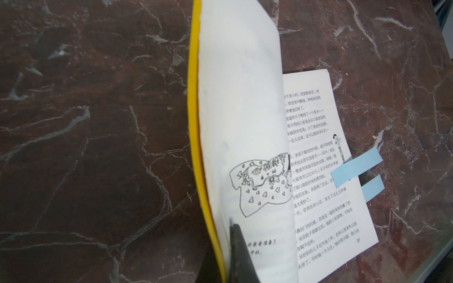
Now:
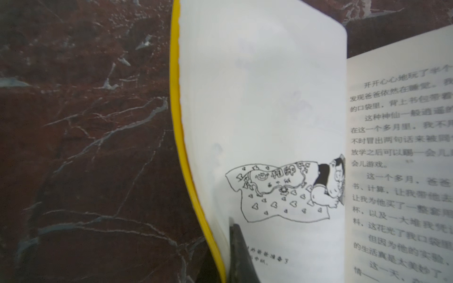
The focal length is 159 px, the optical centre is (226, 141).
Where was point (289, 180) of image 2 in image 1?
moved
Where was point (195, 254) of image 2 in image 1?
[128, 252]
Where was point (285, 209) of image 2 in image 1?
moved
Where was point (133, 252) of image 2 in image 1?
[57, 264]
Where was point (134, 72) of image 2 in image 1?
[47, 82]
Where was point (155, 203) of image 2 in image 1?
[81, 211]
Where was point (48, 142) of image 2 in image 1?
out of view
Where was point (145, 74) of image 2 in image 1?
[62, 84]
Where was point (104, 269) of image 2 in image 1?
out of view
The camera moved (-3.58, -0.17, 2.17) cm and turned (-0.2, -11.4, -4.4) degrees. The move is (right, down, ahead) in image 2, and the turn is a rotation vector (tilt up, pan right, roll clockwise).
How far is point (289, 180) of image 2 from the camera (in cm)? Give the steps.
Same point in image 1: it moved, so can't triangulate
Depth ≈ 10.8 cm
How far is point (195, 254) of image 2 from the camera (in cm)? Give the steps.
Same point in image 1: (128, 252)
Lens distortion: small, but non-square pixels can throw off triangulation
Depth ≈ 12.1 cm
